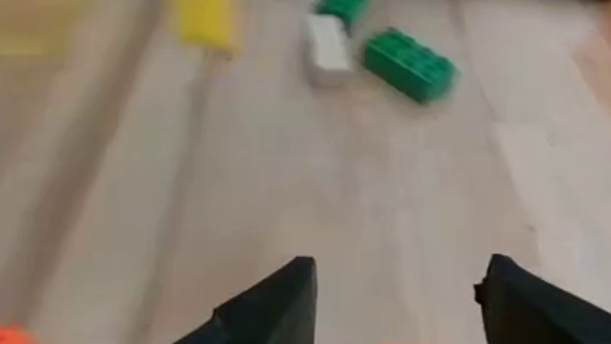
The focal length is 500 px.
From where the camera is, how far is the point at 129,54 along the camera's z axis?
1.173 ft

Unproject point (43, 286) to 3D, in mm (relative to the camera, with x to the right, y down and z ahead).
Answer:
(-114, 51, 227)

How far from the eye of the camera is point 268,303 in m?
0.079

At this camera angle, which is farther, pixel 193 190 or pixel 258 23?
pixel 258 23

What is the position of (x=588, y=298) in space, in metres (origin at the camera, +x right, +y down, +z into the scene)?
(0.140, 0.063, 0.229)

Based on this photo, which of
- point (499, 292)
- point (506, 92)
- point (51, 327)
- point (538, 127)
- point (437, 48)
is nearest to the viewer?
point (499, 292)

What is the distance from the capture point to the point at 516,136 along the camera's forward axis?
1.033ft

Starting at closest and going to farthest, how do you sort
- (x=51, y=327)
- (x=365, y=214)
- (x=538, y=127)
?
(x=51, y=327) < (x=365, y=214) < (x=538, y=127)

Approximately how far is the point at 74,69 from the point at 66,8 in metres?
0.056

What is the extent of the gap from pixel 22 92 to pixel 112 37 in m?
0.077

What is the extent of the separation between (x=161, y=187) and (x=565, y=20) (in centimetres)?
38.8

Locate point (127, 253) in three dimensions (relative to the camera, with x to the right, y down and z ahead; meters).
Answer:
(-0.083, 0.038, 0.241)

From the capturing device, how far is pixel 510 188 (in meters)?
0.281

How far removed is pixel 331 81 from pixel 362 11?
10.5cm

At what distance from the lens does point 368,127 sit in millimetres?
314

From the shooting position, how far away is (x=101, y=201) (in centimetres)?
26.3

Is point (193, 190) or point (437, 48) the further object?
point (437, 48)

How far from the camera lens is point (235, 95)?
331mm

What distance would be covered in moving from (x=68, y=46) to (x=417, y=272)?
28.2cm

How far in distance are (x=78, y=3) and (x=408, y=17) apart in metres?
0.257

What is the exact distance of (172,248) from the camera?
243 millimetres

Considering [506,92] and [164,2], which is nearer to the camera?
[506,92]

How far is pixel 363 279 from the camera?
0.769ft
